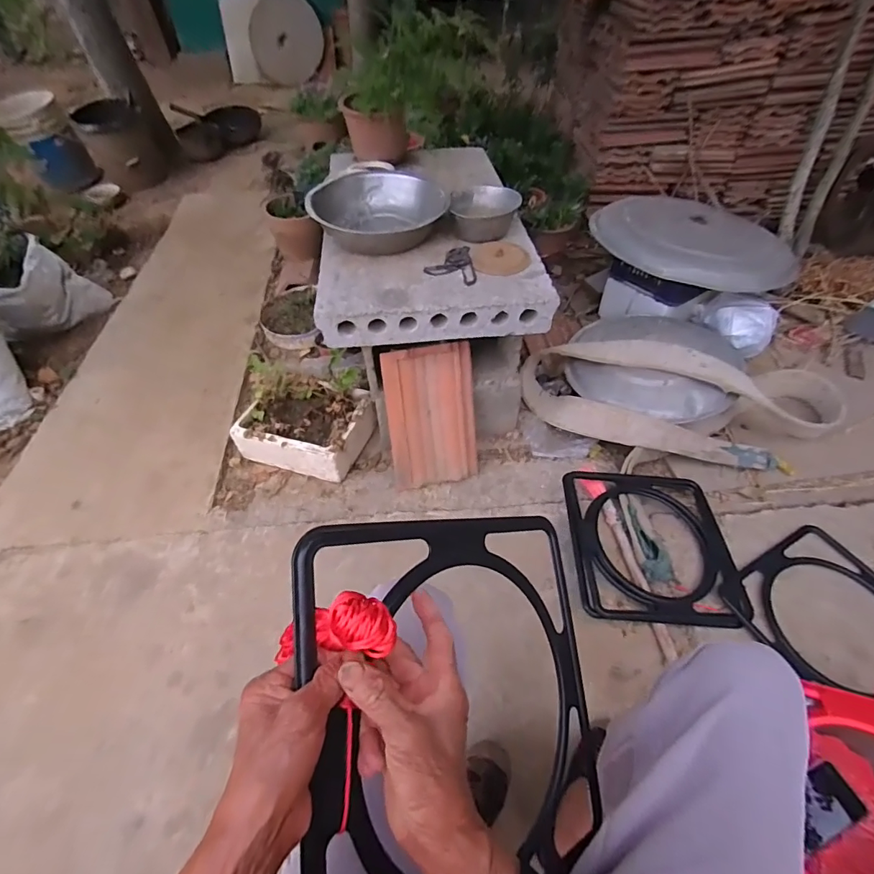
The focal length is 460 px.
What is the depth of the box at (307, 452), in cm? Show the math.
Edges: (229, 436), (375, 421)
Actual size ≈ 37.8 cm
Size in the image = √((375 − 229)² + (436 − 421)²) = 147 px
Distance = focal length × actual size ÷ size in the image = 460 × 37.8 ÷ 147 = 118.3 cm
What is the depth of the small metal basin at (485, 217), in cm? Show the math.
Edges: (449, 207), (520, 207)
Actual size ≈ 16.4 cm
Size in the image = 520 − 449 = 71 px
Distance = focal length × actual size ÷ size in the image = 460 × 16.4 ÷ 71 = 106.3 cm
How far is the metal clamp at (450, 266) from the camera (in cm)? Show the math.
Edges: (423, 271), (476, 271)
Actual size ≈ 11.5 cm
Size in the image = 476 − 423 = 53 px
Distance = focal length × actual size ÷ size in the image = 460 × 11.5 ÷ 53 = 99.8 cm
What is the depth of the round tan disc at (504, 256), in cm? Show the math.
Edges: (472, 262), (529, 255)
Actual size ≈ 12.6 cm
Size in the image = √((529 − 472)² + (262 − 255)²) = 57 px
Distance = focal length × actual size ÷ size in the image = 460 × 12.6 ÷ 57 = 101.7 cm
